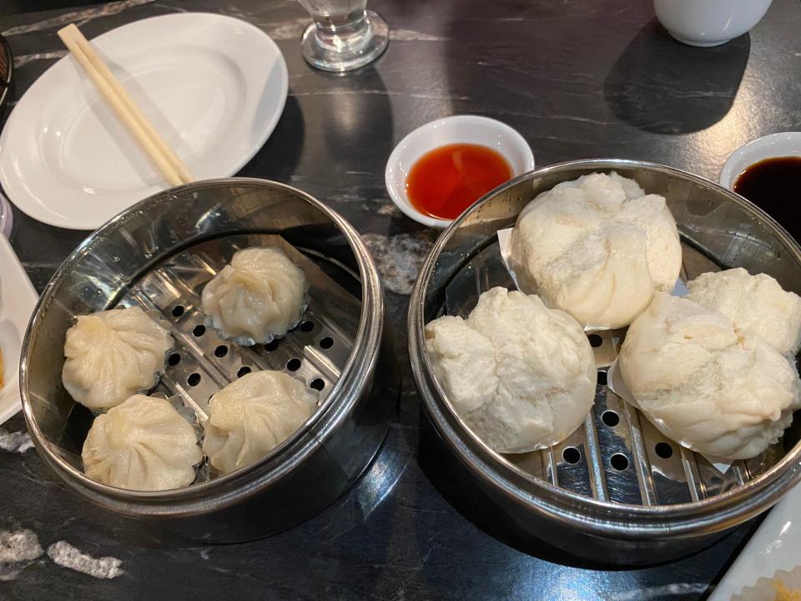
Q: Which is the more distant of the chopstick pair at x=125, y=107 and the steamed white bun at x=514, y=371?
A: chopstick pair
Q: Edge to edge, how wide is the steamed white bun at x=514, y=371 (centimetres)?
A: 7.5
Q: Which is the more distant of the white ceramic bowl at x=447, y=137 and the stainless steel rim at x=275, y=458?
A: white ceramic bowl
Q: How far from the metal steamer basket at x=207, y=362 is the stainless steel rim at x=275, y=458 (centimetres)?
A: 10.7
Q: I'm about to grab the white ceramic bowl at x=447, y=137. How wide is it (centimetres)?
A: 7.9
